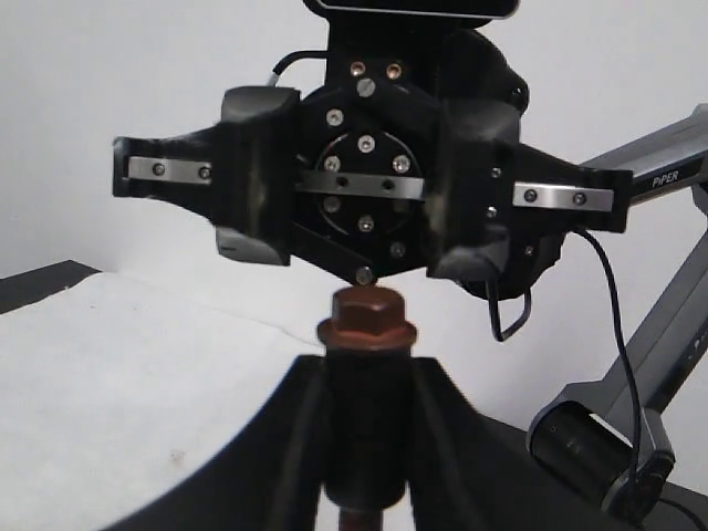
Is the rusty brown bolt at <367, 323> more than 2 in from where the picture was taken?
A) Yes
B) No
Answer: A
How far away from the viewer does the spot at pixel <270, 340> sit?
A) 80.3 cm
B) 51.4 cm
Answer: A
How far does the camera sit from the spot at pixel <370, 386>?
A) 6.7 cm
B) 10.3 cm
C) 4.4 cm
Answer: B
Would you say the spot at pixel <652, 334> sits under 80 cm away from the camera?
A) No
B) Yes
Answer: B
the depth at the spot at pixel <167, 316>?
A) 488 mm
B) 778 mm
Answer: B
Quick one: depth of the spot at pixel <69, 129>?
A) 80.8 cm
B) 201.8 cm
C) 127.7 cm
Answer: A
